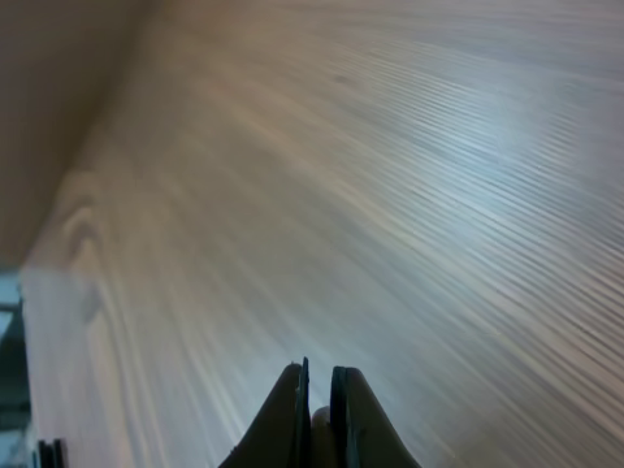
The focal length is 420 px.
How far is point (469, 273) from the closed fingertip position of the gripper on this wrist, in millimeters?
102

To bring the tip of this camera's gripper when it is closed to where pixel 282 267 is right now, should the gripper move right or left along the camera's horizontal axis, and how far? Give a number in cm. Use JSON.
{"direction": "left", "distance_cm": 2.0}

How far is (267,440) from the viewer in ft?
0.202

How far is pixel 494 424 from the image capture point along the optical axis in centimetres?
15.2

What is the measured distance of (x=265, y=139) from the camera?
30.3 cm

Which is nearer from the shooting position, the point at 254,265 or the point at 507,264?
the point at 507,264

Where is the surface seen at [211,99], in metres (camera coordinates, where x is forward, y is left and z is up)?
(0.381, 0.090, 0.121)

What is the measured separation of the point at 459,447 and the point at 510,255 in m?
0.077

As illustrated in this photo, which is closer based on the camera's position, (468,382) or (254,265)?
(468,382)

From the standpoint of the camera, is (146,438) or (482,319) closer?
(482,319)

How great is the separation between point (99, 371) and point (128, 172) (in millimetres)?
212

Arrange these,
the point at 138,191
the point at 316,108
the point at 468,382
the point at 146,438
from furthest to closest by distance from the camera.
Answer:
the point at 138,191, the point at 146,438, the point at 316,108, the point at 468,382

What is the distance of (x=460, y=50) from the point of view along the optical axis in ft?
0.678

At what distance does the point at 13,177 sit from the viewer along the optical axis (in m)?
0.639

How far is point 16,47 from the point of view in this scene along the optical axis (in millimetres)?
571

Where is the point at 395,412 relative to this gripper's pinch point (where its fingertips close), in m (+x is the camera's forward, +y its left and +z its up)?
(0.086, -0.033, -0.043)

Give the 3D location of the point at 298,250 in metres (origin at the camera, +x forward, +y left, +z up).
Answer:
(0.250, 0.008, -0.010)

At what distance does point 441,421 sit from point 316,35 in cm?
25.5

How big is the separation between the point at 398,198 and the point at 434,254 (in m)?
0.037

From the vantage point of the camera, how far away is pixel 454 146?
0.638 ft

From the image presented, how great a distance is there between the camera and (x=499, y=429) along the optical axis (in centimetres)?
15.0

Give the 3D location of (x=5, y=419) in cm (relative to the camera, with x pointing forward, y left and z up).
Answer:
(215.2, 153.6, -93.0)

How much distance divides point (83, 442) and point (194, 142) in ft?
0.936

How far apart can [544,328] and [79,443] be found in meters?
0.405

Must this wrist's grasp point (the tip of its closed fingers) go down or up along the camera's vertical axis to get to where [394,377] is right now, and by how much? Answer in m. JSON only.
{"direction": "down", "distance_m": 0.029}

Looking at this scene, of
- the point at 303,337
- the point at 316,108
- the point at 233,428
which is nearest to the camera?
the point at 303,337

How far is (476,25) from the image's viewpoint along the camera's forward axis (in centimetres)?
20.4
